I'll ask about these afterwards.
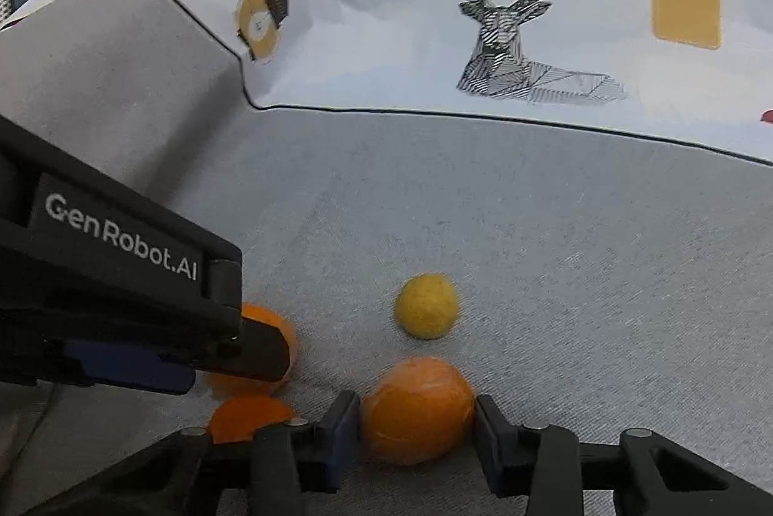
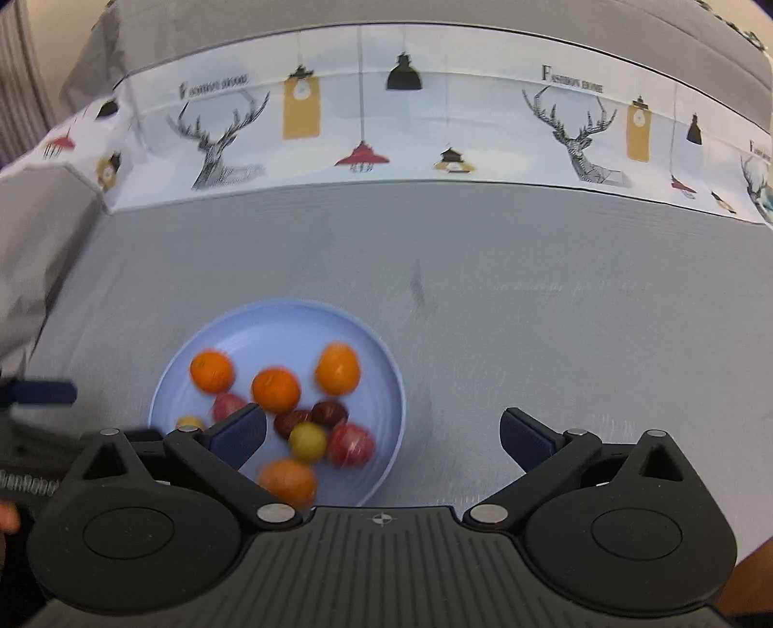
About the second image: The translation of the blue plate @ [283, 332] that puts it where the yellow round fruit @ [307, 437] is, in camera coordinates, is 37 mm to the right, 66 mm down and 83 mm back.
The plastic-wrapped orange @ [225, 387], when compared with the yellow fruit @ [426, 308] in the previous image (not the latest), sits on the left.
